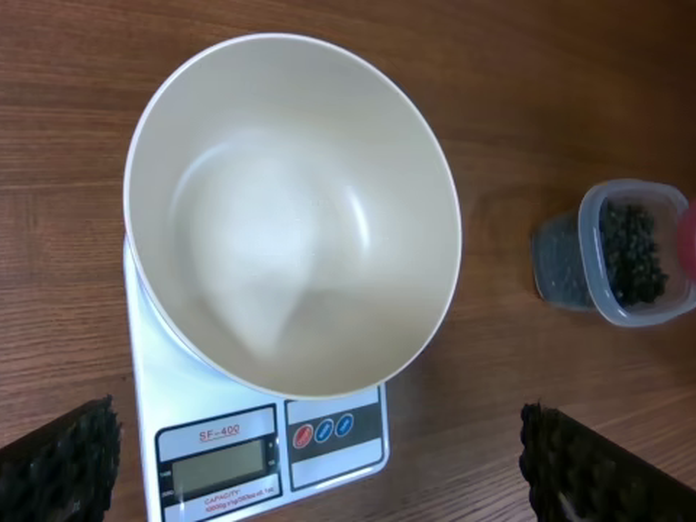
Query: Tell me which way, left or right, the TCP should go for the white bowl seen at 302,218.
Result: Left
Query: How far is the white bowl seen at 302,218 beyond where the jaws currently end, along the gripper axis?
Result: Roughly 19.1 cm
Query: The scale seen at 344,437: how do the jaws need to move on all three axes to get there?
Result: Right 1.0 cm, down 15.7 cm and forward 14.7 cm
